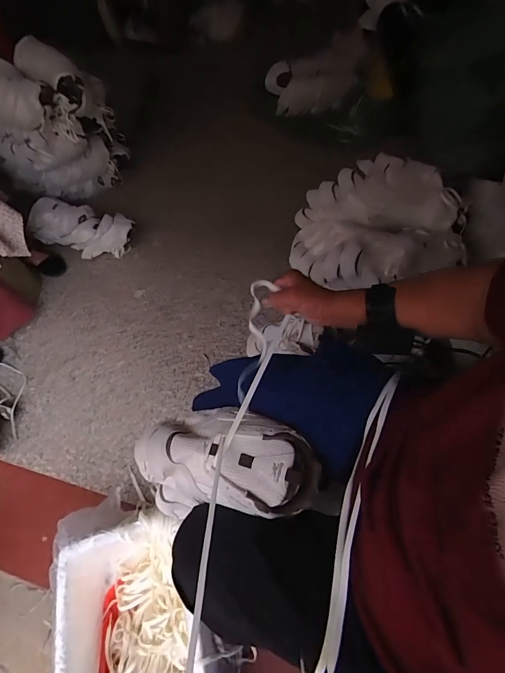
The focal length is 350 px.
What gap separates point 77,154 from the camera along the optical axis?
138.0 centimetres

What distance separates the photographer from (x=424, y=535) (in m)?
0.305

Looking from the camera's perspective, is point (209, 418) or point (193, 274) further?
point (193, 274)

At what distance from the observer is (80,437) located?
99.0 centimetres

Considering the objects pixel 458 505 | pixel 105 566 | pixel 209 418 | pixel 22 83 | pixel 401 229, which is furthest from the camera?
pixel 22 83

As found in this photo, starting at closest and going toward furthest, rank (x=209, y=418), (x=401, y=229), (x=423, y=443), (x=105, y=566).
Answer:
(x=423, y=443) < (x=209, y=418) < (x=105, y=566) < (x=401, y=229)

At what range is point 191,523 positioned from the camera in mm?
506

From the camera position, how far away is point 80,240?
1313 millimetres

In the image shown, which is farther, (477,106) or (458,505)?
(477,106)

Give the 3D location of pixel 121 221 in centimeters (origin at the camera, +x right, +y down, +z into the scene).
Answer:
(-47.4, -41.9, 128.6)

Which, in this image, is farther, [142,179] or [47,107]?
[142,179]

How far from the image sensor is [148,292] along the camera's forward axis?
1.237 meters

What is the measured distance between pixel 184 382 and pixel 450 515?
2.734ft

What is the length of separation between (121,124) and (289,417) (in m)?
1.581

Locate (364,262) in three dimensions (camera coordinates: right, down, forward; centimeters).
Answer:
(26.2, -17.4, 83.3)

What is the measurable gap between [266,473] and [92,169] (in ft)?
4.899

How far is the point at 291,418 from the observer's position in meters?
0.552

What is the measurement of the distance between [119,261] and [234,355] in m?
0.618

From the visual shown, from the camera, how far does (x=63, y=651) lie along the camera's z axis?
2.015 feet

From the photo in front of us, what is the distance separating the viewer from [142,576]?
733 millimetres

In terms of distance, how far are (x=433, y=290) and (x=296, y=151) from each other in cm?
130.2

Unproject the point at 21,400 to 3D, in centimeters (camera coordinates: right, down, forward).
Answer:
(-69.6, 19.2, 106.7)

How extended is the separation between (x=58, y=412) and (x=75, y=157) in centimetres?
98.9
